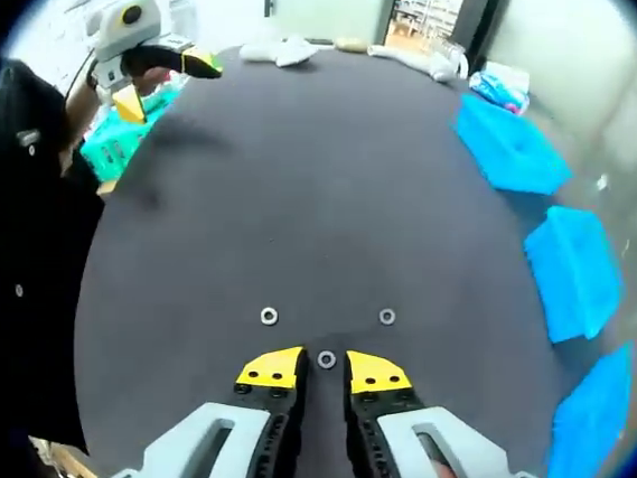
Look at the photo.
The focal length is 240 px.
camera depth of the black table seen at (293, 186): 18 cm
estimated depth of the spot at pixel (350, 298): 14 cm
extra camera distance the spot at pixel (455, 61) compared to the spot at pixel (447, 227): 20 cm
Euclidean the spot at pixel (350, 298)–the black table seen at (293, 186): 9 cm
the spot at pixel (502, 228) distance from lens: 18 cm
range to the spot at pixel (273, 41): 30 cm
